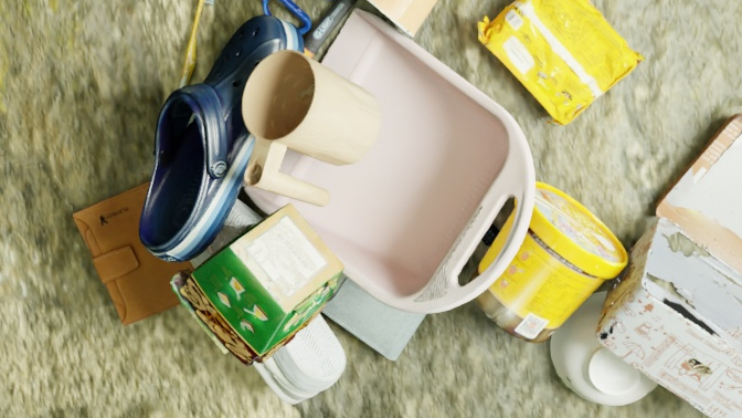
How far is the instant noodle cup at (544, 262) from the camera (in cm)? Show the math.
Edge pixels: (590, 211), (499, 327)
Real size parallel to the image plane ~ 13.8 cm
Size in pixels = sqrt((590 - 499)**2 + (327 - 211)**2) = 147 px
Focal length ~ 1010 px
Distance = focal length * real size / size in pixels = 1010 * 13.8 / 147 = 94.8 cm
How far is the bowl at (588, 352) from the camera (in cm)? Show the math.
Edge pixels: (584, 301), (638, 400)
Real size parallel to the image plane ~ 10.9 cm
Size in pixels = sqrt((638 - 584)**2 + (400 - 301)**2) = 113 px
Distance = focal length * real size / size in pixels = 1010 * 10.9 / 113 = 97.4 cm
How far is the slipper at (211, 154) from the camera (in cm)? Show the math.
Edge pixels: (259, 15), (155, 257)
Real size parallel to the image plane ~ 24.5 cm
Size in pixels = sqrt((259 - 155)**2 + (257 - 15)**2) = 263 px
Distance = focal length * real size / size in pixels = 1010 * 24.5 / 263 = 94.1 cm
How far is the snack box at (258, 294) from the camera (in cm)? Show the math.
Edge pixels: (207, 330), (318, 235)
Real size parallel to the image plane ~ 13.3 cm
Size in pixels = sqrt((318 - 207)**2 + (330 - 235)**2) = 146 px
Distance = focal length * real size / size in pixels = 1010 * 13.3 / 146 = 92.0 cm
